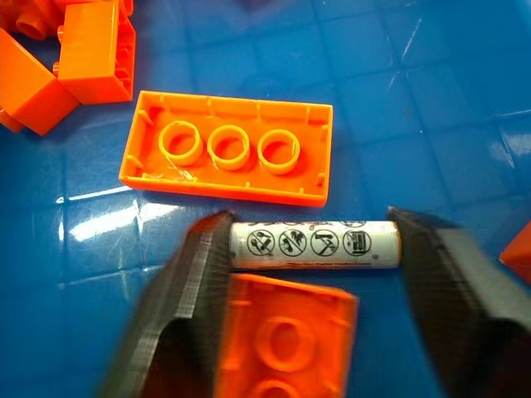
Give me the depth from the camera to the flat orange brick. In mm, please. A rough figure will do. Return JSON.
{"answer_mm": 114}
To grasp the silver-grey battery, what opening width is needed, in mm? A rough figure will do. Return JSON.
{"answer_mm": 13}
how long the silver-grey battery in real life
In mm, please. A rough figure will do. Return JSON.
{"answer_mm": 48}
